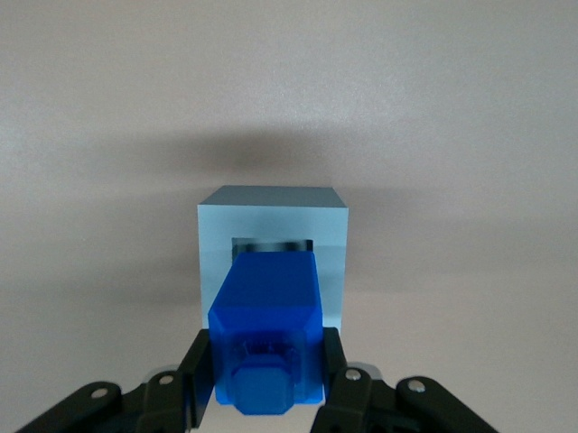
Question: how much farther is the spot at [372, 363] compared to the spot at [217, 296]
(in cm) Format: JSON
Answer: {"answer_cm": 17.3}

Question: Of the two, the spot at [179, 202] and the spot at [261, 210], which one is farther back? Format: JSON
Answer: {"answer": "spot at [179, 202]"}

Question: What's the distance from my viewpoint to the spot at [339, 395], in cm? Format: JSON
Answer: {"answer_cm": 9.5}

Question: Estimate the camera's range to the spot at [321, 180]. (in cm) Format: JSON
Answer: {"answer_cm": 28.7}

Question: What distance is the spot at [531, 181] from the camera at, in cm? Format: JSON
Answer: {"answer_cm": 28.8}

